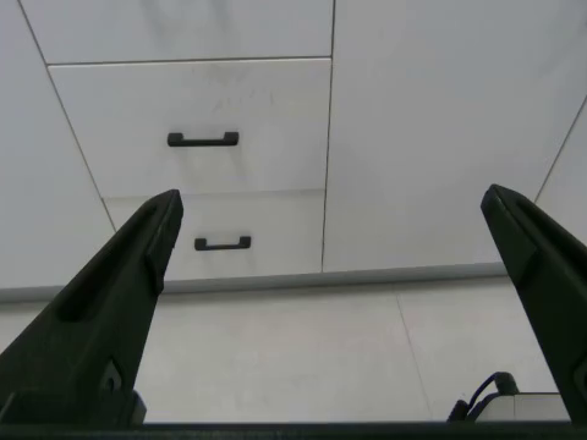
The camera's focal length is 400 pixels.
[request] Tell me how far it is between the drawers seen at (204, 122) and point (9, 230). Answer in centimetres. Number only.
[reply] 42.1
[request] How far is point (347, 212) from me, looking through this camera? Answer in centimetres. Number only.
[reply] 71.3
[request] Point (349, 194) is how far from the camera? Answer in centimetres. Number only.
[reply] 68.9
